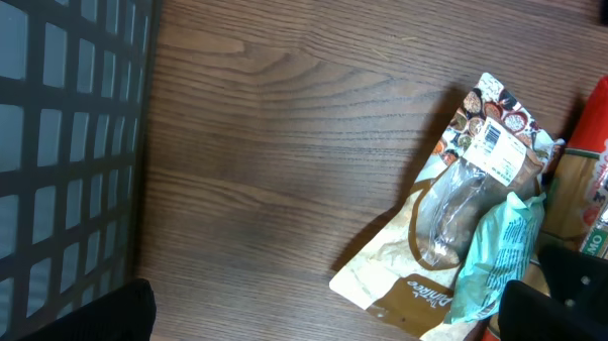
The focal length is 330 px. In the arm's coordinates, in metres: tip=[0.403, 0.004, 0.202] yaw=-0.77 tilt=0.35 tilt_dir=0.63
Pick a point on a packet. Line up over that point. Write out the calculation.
Packet: at (396, 278)
Where the gripper would land: (308, 194)
Error right in the picture ≈ 0.078 m
Error up in the picture ≈ -0.072 m
Picture right, in the arm's axes = (cos(yaw), sin(yaw)) = (cos(-0.77), sin(-0.77)) = (0.718, -0.696)
Picture up, in the arm's axes = (-sin(yaw), cos(yaw)) = (0.696, 0.718)
Move = error right · picture right + error up · picture up = 0.078 · (0.718, -0.696) + (-0.072) · (0.696, 0.718) = (0.006, -0.106) m
Target = tip + move = (0.403, 0.004) + (0.006, -0.106) = (0.409, -0.102) m
Length of the move = √(0.006² + (-0.106)²) = 0.106 m
Lined up before the move (within 0.02 m)? 0.106 ≥ 0.02, so no
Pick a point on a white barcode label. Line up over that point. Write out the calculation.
White barcode label: at (495, 152)
Where the gripper would land: (308, 194)
Error right in the picture ≈ 0.162 m
Error up in the picture ≈ 0.040 m
Picture right, in the arm's axes = (cos(yaw), sin(yaw)) = (cos(-0.77), sin(-0.77)) = (0.718, -0.696)
Picture up, in the arm's axes = (-sin(yaw), cos(yaw)) = (0.696, 0.718)
Move = error right · picture right + error up · picture up = 0.162 · (0.718, -0.696) + 0.040 · (0.696, 0.718) = (0.144, -0.084) m
Target = tip + move = (0.403, 0.004) + (0.144, -0.084) = (0.547, -0.080) m
Length of the move = √(0.144² + (-0.084)²) = 0.167 m
Lined up before the move (within 0.02 m)? 0.167 ≥ 0.02, so no
